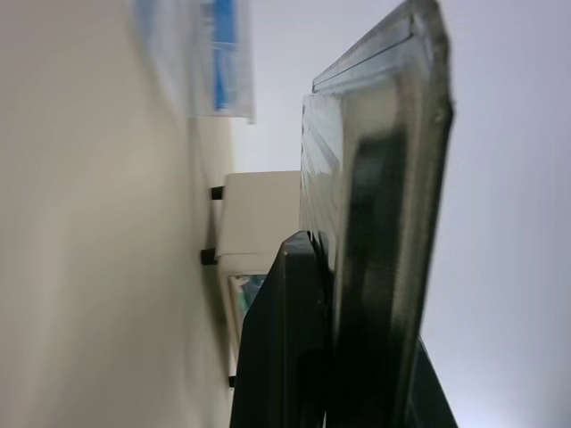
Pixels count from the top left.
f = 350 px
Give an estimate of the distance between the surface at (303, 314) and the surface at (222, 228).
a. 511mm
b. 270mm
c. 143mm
b
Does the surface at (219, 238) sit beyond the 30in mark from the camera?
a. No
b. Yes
a
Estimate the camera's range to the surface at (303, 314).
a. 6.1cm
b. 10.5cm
a
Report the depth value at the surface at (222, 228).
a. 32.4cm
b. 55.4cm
a
